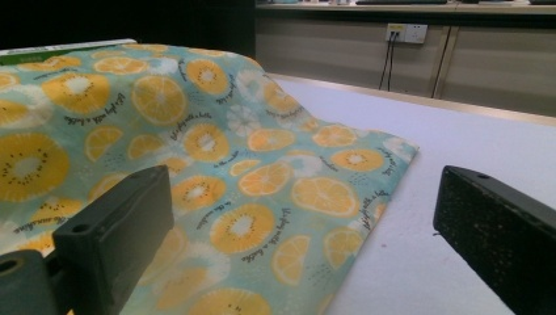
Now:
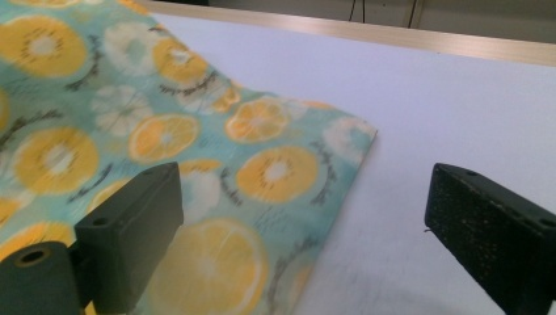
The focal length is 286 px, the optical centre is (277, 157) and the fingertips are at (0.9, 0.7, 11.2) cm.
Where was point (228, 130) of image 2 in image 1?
[314, 140]
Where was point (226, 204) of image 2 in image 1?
[327, 170]
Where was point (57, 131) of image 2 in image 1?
[207, 126]
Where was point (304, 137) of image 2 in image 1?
[370, 144]
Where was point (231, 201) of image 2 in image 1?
[330, 169]
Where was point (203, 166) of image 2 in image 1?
[305, 153]
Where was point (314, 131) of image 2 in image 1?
[376, 142]
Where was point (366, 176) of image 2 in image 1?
[414, 170]
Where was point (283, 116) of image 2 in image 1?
[353, 134]
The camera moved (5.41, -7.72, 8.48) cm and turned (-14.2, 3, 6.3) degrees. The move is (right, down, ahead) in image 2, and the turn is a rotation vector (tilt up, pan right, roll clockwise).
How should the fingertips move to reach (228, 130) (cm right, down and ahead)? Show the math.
In image 1: (314, 140)
Lens distortion: small
With the camera's turn undone = (314, 140) rotated by (14.2, -3, -6.3) degrees = (294, 63)
Shift in y = 63 - 130 = -67 px
Pixels from centre = 63 - 157 = -94 px
Depth = (focal length × move down - pixels from centre × move ahead) / shift = (286 × (-7.72) - (-94) × 8.48) / (-67) = (-2207.92 - (-797.12)) / (-67) = -1410.8 / (-67) = 21.1 cm
Right of the camera = (x - centre x) × depth / focal length = (228 - 277) × 21.1 / 286 = -3.6 cm
Down from the camera = (y - centre y) × depth / focal length = (130 - 157) × 21.1 / 286 = -2.0 cm
Offset = (right, down, depth) - fingertips = (-3.6, -2.0, 21.1) - (0.9, 0.7, 11.2) = (-4.5, -2.7, 9.9) cm
Would the fingertips close on that exact spot? no
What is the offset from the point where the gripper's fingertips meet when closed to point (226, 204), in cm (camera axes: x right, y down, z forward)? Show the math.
In image 1: (327, 170)
Lens distortion: small
With the camera's turn undone = (327, 170) rotated by (14.2, -3, -6.3) degrees = (310, 94)
Shift in y = 94 - 204 = -110 px
Pixels from centre = 94 - 157 = -63 px
Depth = (focal length × move down - pixels from centre × move ahead) / shift = (286 × (-7.72) - (-63) × 8.48) / (-110) = (-2207.92 - (-534.24)) / (-110) = -1673.68 / (-110) = 15.2 cm
Right of the camera = (x - centre x) × depth / focal length = (226 - 277) × 15.2 / 286 = -2.7 cm
Down from the camera = (y - centre y) × depth / focal length = (204 - 157) × 15.2 / 286 = 2.5 cm
Offset = (right, down, depth) - fingertips = (-2.7, 2.5, 15.2) - (0.9, 0.7, 11.2) = (-3.6, 1.8, 4.0) cm
Would the fingertips close on that exact spot? no
